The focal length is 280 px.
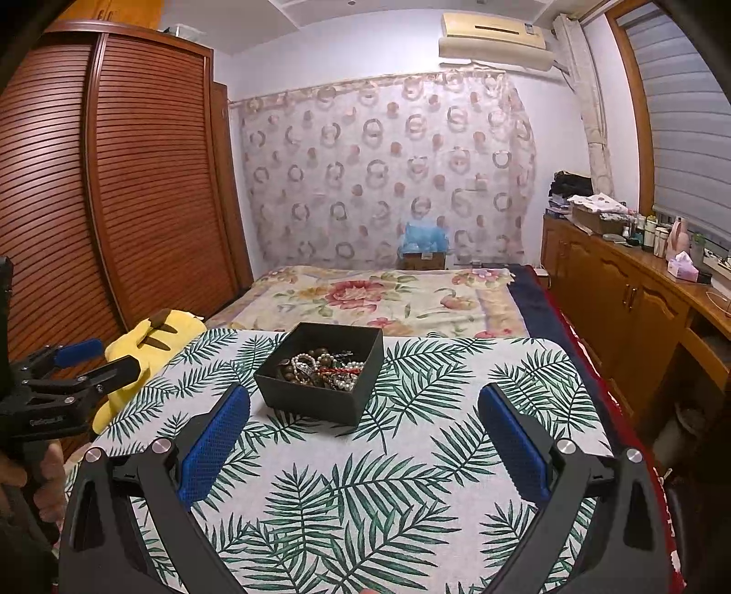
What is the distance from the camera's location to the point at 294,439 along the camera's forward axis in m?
0.289

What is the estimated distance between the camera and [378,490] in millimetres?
226

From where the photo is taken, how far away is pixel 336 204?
2.082 metres

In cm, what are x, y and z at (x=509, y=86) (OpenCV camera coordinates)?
(108.3, -165.7, 139.4)

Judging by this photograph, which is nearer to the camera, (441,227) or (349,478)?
(349,478)

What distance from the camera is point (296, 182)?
2.044 m

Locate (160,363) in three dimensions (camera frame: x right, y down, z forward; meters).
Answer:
(-0.551, 0.148, 0.606)

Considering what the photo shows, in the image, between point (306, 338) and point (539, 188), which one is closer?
point (306, 338)

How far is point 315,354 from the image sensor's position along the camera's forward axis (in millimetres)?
412

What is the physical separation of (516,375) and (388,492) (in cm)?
23.0

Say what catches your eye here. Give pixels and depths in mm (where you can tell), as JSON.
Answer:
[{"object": "box", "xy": [315, 402], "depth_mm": 298}, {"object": "jewelry", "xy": [322, 368]}]

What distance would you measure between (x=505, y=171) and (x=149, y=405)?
2.282 meters

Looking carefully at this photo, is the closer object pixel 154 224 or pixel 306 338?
pixel 306 338

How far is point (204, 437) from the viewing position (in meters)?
0.072

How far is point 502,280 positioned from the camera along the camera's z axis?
1.278 m

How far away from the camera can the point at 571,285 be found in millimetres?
1479

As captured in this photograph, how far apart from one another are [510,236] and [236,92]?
2.606 meters

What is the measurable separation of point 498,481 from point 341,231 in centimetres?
214.0
